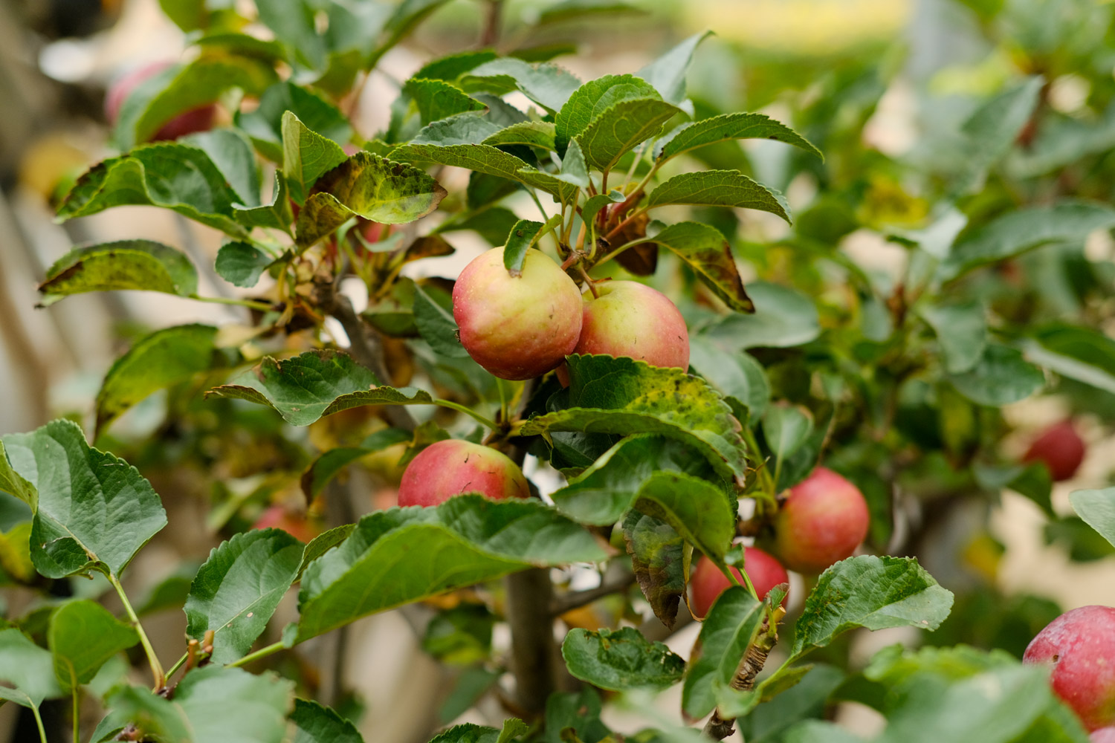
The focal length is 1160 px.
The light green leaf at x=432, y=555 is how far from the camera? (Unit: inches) Measured from the camera, the light green leaf at x=432, y=555 is 17.7 inches away.
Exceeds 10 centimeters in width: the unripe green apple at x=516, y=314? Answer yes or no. no
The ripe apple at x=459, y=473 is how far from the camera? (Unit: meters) The estimated depth of the ripe apple at x=459, y=473 from the camera is 0.516 meters.
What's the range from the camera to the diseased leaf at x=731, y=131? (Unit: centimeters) The diseased leaf at x=731, y=131 has a depth from the camera of 52.0 centimeters.
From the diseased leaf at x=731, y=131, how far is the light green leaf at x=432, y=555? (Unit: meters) The segment joining the diseased leaf at x=731, y=131 and the light green leaf at x=432, y=555 has a length of 0.229 meters.
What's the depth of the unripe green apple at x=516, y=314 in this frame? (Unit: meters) From the viewpoint of this photo, the unripe green apple at x=516, y=314 is 0.483 meters away.
